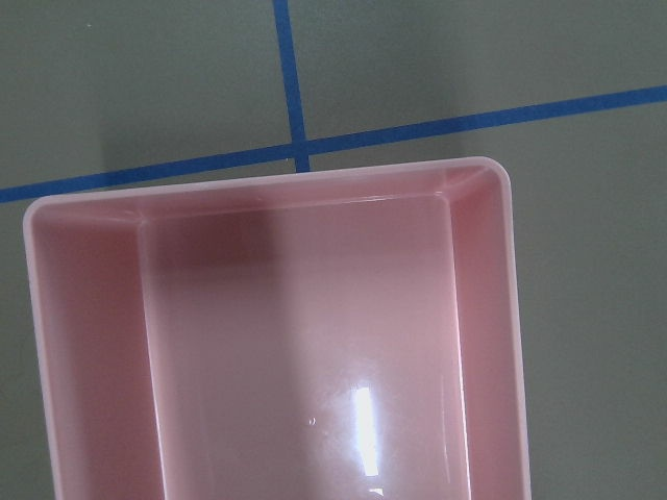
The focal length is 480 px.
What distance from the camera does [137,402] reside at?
33.2 cm

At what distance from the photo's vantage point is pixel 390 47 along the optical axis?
33.0 cm

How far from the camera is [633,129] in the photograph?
324mm

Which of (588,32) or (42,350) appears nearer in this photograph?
(42,350)

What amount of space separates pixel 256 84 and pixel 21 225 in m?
0.20

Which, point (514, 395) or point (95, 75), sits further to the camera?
point (95, 75)

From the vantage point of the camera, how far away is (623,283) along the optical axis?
0.33m

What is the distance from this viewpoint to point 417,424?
0.34 meters

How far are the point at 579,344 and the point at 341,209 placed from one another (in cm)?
19.0

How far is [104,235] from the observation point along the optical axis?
0.31 metres

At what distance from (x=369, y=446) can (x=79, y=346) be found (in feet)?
0.67

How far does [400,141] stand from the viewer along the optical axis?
13.13 inches

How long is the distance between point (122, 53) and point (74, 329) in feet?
0.65

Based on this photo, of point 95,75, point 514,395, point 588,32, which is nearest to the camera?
point 514,395

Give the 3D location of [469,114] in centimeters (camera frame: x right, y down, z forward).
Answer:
(9.2, -9.2, 32.9)

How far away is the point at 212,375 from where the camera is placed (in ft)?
1.15

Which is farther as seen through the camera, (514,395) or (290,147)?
(290,147)

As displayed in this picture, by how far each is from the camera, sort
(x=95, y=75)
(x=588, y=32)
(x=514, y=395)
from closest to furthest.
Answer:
1. (x=514, y=395)
2. (x=588, y=32)
3. (x=95, y=75)

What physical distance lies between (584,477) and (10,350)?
16.94 inches

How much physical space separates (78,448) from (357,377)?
17.7 cm

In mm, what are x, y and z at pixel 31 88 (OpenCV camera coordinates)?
(-220, -116, 348)

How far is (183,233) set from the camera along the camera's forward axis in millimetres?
344

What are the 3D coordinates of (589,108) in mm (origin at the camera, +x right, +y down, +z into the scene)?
(172, -94, 324)
